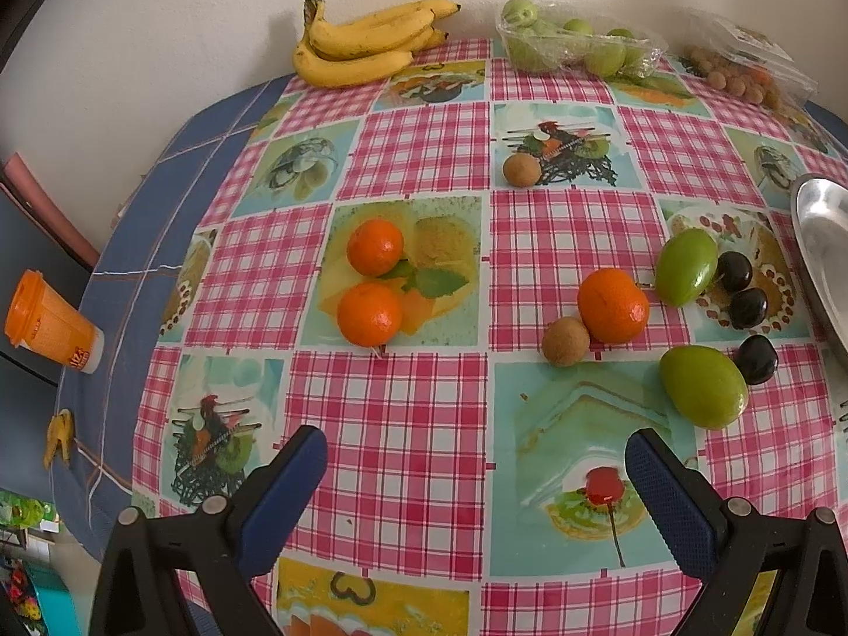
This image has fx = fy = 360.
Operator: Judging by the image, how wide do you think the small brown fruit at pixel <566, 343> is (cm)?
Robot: About 2.5 cm.
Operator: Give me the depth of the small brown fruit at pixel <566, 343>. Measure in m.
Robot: About 0.172 m.
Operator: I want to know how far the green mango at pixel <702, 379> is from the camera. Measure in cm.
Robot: About 14.9 cm.
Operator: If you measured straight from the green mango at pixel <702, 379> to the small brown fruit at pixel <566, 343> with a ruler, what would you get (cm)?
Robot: About 7.3 cm.
